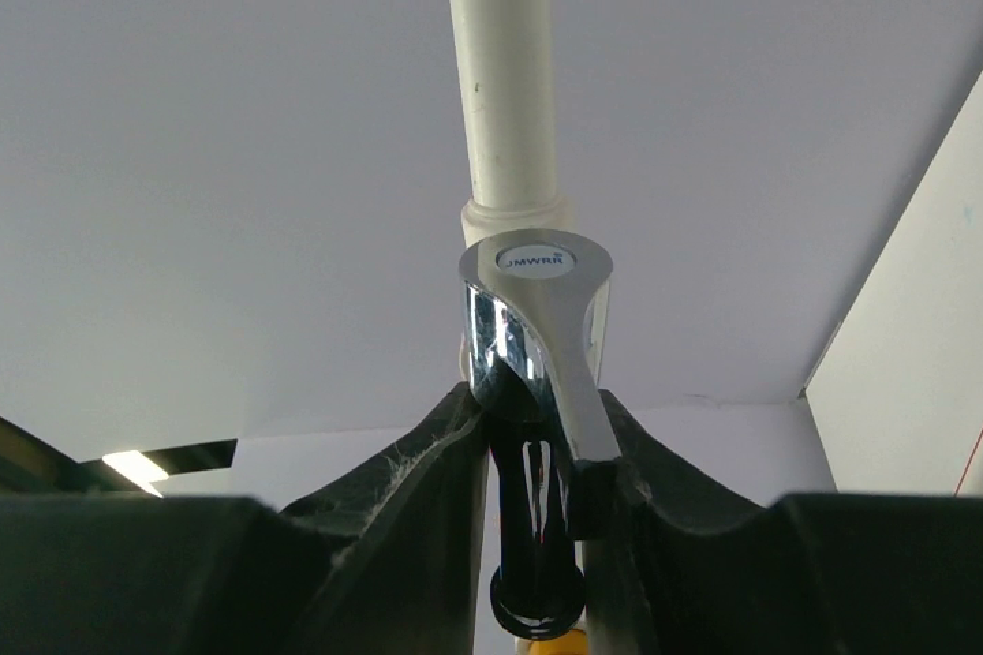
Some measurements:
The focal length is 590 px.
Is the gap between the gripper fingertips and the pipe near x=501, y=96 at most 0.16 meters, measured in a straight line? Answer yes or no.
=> Yes
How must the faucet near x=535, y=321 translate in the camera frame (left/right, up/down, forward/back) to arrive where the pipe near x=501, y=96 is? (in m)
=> left: 0.010, up: 0.059 and forward: 0.041
